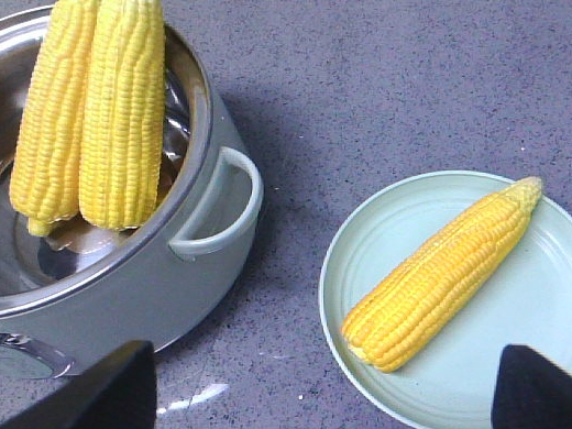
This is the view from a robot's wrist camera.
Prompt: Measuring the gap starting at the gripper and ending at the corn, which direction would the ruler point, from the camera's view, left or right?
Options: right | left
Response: right

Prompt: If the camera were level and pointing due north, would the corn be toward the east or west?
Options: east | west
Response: east

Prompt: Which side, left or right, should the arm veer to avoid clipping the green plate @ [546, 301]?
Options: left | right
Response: left

